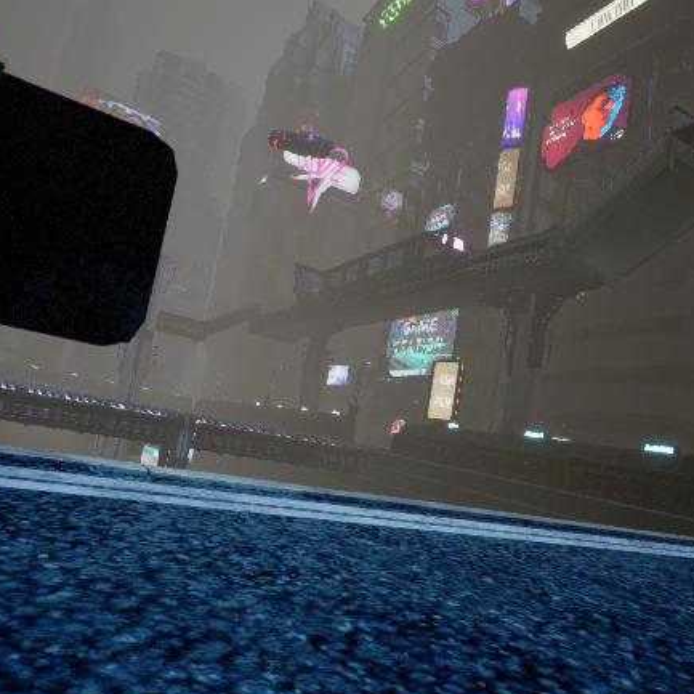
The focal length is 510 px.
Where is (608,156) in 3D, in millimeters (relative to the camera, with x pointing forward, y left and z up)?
(36369, -16998, 12571)

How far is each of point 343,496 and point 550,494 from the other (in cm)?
2211

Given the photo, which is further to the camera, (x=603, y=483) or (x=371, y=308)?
(x=371, y=308)

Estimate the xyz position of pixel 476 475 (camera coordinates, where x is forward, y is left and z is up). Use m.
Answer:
(26.65, -6.38, -6.52)

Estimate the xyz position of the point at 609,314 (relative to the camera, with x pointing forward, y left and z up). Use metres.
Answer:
(35.02, -16.58, 1.99)

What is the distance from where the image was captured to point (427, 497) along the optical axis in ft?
95.9

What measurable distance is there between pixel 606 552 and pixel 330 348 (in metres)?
71.3

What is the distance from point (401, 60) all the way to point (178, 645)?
87.5 metres

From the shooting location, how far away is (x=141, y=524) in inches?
67.9

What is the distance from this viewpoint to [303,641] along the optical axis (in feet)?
3.46

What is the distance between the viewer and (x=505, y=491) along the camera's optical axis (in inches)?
984

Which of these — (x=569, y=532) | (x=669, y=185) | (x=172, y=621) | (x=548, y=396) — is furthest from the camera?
(x=548, y=396)

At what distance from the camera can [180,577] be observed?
1276mm

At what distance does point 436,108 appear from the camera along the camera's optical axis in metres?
58.8

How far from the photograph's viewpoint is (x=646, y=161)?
2460cm

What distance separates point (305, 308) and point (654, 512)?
35400 millimetres

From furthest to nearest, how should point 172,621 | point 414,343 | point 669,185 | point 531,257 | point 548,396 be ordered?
point 414,343 > point 548,396 > point 531,257 > point 669,185 > point 172,621

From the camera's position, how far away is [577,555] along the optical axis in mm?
3135

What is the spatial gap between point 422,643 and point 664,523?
21.7 m

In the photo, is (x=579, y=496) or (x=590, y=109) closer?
(x=579, y=496)

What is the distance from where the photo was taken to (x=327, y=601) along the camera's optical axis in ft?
4.41

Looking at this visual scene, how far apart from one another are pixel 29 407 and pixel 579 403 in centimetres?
3280

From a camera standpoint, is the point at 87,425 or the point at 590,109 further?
the point at 590,109
